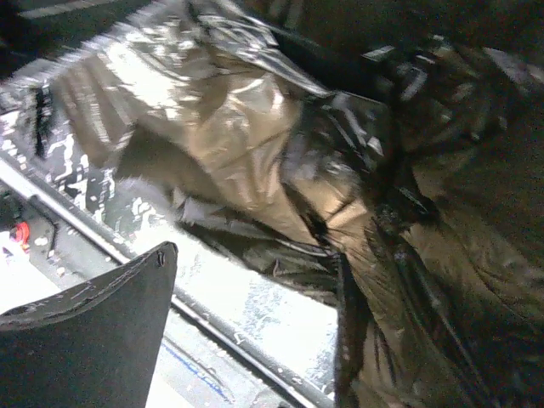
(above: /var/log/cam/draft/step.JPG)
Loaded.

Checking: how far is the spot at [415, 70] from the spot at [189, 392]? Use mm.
Close to 479 millimeters.
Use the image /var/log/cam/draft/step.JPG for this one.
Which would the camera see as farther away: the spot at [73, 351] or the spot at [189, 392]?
The spot at [189, 392] is deeper.
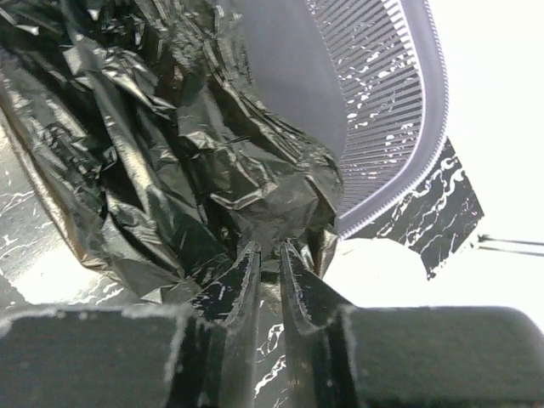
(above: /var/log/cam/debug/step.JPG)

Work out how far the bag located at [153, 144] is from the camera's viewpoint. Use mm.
Estimated at 138 millimeters.
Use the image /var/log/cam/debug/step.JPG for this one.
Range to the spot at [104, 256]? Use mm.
147 millimeters.
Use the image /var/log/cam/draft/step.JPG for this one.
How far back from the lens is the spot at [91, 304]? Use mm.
The depth is 80 millimeters.
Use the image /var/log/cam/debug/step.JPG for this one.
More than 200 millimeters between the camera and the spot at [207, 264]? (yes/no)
No
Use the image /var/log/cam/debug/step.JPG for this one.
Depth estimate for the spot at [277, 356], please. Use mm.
About 508 millimeters from the camera.
